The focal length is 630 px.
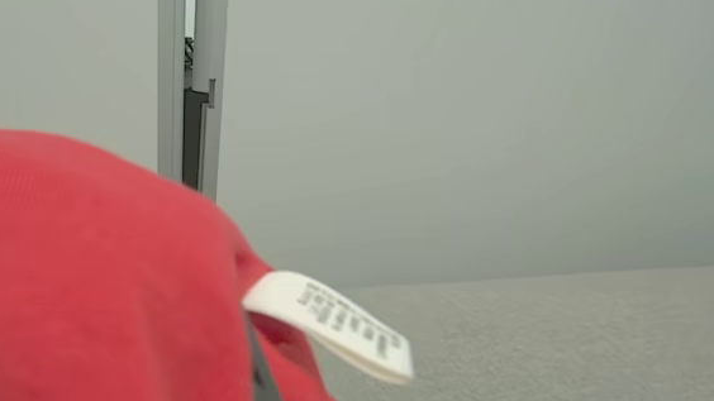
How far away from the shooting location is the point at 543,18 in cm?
87.3

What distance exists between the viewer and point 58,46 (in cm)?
61.4

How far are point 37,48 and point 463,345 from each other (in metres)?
0.505

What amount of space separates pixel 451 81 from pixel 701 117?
1.432 feet

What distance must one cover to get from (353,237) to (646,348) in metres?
0.427

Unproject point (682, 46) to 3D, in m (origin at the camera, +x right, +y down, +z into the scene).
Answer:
(0.431, -0.207, 0.990)

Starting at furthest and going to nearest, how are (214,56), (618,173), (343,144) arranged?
(618,173) > (343,144) > (214,56)

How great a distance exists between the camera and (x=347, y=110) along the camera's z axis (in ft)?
2.613

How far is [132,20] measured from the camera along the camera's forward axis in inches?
25.39

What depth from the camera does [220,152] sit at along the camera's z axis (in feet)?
2.421

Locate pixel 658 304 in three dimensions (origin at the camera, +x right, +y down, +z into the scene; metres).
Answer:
(0.244, 0.088, 0.582)

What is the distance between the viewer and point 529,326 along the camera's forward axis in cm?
50.7

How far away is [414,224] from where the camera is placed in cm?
90.2

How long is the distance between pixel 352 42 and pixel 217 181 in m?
0.228

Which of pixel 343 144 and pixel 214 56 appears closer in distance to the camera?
pixel 214 56

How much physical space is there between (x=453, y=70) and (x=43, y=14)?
49.8cm

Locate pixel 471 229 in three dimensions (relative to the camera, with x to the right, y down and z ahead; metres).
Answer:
(0.154, 0.043, 0.948)

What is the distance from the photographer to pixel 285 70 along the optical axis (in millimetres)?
742

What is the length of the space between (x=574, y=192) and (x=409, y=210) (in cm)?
26.6

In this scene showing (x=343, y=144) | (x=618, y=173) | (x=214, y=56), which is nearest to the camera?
(x=214, y=56)

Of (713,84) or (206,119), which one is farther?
(713,84)

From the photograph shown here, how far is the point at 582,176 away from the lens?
1003 mm
